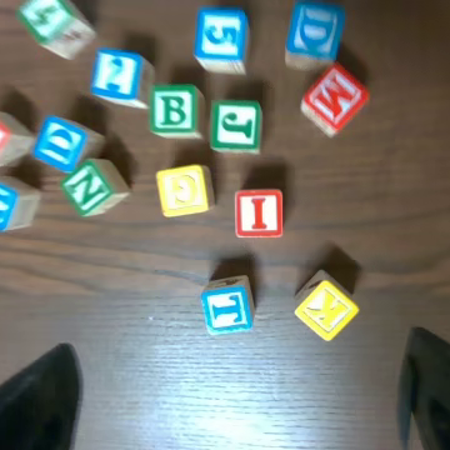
Q: Relative to where the hand is now, is the yellow block located at (x=183, y=181) left or right?
A: Left
Q: What's the forward offset of the yellow block located at (x=183, y=181) from the fingertips along the tool axis?
A: Around 17.8 centimetres
